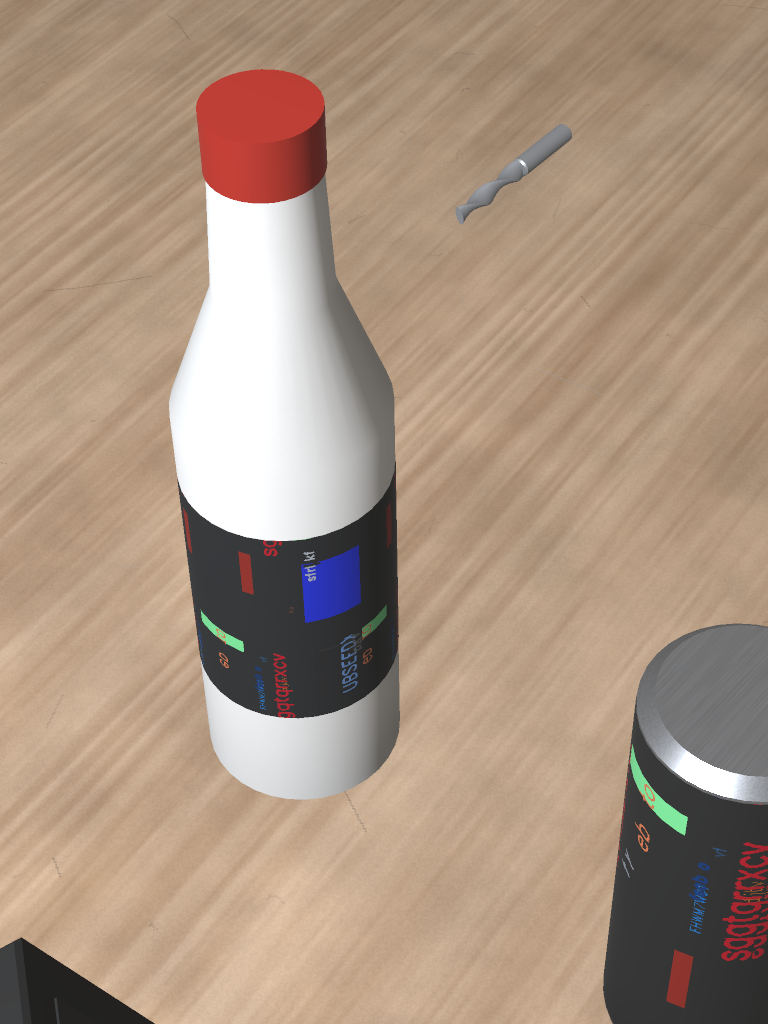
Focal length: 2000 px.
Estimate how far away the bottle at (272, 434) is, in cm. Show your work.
True span ≈ 5.9 cm
Opposite edges: (172, 436), (394, 432)
Span in pixels = √((394 − 172)² + (436 − 432)²) = 222 px
Depth = focal length × true span ÷ span in pixels = 2000 × 5.9 ÷ 222 = 53.2 cm
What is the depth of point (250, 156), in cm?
45.8
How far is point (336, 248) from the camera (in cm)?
79.8
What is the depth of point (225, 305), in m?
0.49
